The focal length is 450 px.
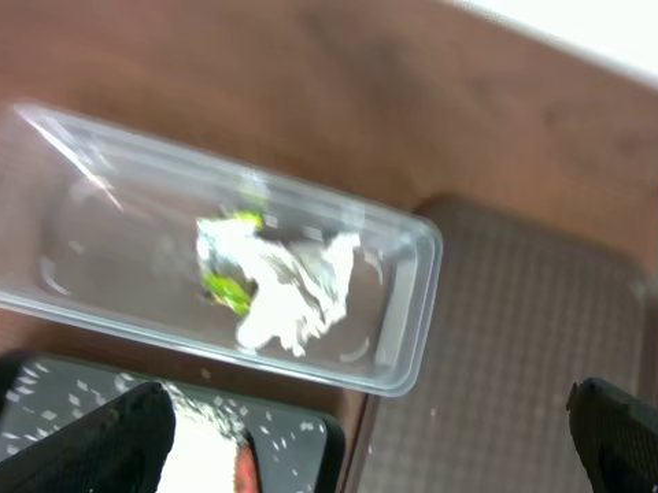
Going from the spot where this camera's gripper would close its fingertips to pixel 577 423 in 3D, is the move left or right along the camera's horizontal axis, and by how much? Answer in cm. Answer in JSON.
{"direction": "right", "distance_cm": 4.2}

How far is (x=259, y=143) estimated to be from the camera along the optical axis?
1.435 feet

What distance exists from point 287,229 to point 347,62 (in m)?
0.195

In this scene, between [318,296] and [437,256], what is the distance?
0.327 feet

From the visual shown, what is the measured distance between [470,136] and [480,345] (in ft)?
0.734

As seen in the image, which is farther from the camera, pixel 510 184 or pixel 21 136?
pixel 510 184

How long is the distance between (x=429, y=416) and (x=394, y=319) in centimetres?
10.4

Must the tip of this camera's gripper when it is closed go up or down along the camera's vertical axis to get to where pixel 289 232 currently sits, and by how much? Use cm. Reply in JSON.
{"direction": "up", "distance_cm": 4.7}

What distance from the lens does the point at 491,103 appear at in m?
0.487

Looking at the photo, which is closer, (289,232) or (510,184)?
(289,232)

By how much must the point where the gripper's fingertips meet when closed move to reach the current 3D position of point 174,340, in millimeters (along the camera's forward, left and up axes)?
(210, 109, -29)

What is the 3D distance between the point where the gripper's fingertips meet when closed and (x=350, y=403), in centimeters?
32.4

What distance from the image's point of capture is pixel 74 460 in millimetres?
70

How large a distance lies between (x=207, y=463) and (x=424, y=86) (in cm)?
42.0

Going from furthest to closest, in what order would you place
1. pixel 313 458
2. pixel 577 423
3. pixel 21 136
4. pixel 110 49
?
pixel 110 49, pixel 313 458, pixel 21 136, pixel 577 423

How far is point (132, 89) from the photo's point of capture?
1.410ft

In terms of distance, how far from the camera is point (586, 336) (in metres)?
0.446

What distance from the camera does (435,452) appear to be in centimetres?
40.1

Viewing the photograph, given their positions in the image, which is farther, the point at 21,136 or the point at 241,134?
the point at 241,134

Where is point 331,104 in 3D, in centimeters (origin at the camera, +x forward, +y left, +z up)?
(45.7, -0.3, 14.5)

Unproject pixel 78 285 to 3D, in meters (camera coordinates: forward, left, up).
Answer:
(0.388, 0.207, -0.033)

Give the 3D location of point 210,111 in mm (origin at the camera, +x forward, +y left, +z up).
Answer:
(436, 112, 129)

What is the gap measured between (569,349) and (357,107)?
335 mm

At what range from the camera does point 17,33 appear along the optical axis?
425mm

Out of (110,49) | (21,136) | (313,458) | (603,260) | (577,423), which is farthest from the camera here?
(603,260)

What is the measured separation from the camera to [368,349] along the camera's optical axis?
1.347 ft

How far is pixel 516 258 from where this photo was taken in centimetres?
45.2
